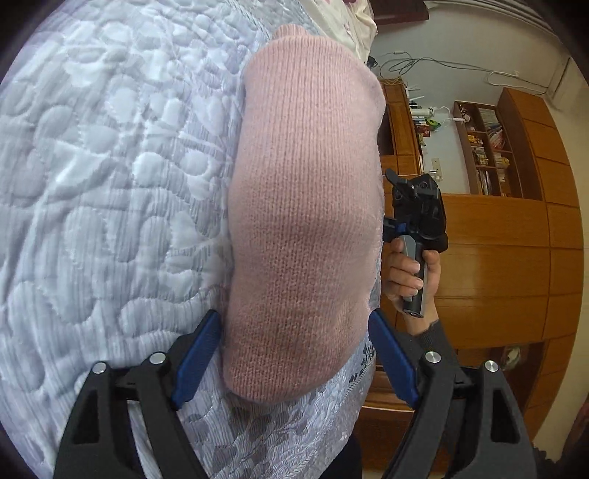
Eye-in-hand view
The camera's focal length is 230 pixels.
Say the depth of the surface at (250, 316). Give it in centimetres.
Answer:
roughly 10.7 cm
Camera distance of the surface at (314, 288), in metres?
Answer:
roughly 0.104 m
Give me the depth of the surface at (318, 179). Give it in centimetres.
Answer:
roughly 9.5 cm
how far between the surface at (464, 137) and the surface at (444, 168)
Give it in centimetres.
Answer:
roughly 44.5 cm
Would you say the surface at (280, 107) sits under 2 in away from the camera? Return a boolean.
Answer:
false
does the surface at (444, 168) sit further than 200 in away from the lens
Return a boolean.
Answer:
false
